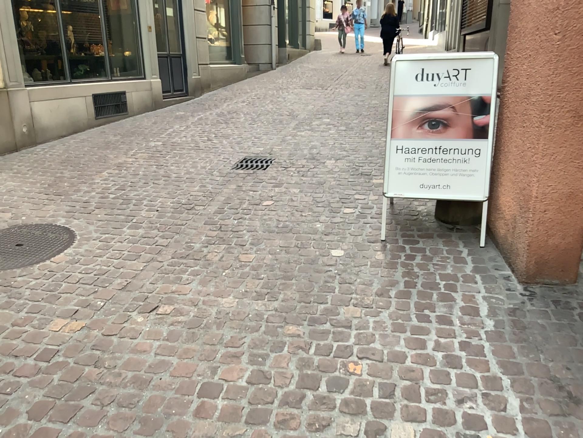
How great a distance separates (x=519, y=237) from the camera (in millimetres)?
2609

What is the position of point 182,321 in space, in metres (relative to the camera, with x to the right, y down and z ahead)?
(-0.53, 0.51, 2.45)

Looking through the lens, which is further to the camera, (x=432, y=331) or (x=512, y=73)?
(x=512, y=73)

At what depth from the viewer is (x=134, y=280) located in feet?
9.37

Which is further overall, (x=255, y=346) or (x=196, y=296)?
(x=196, y=296)

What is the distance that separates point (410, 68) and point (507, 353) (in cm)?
179

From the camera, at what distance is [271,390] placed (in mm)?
1957

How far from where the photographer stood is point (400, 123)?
3.07 metres

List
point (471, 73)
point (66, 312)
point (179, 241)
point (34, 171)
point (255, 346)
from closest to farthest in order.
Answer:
point (255, 346), point (66, 312), point (471, 73), point (179, 241), point (34, 171)

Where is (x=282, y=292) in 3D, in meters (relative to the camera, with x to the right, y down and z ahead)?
(-0.02, 0.39, 2.64)

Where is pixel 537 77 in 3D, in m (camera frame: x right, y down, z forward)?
(1.24, -0.70, 2.40)

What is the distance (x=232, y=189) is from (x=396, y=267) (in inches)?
75.1

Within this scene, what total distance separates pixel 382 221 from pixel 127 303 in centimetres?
180

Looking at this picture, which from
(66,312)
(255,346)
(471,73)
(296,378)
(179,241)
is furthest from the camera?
(179,241)

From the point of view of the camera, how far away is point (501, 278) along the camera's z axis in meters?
2.64

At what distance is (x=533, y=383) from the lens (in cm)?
191

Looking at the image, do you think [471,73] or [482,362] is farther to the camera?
[471,73]

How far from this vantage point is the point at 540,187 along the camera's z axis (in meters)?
2.41

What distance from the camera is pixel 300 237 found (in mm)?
3273

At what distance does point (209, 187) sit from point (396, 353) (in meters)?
2.66

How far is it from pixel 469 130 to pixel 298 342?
66.5 inches

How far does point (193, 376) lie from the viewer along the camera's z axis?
2068 millimetres

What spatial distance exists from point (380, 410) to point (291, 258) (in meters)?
1.31
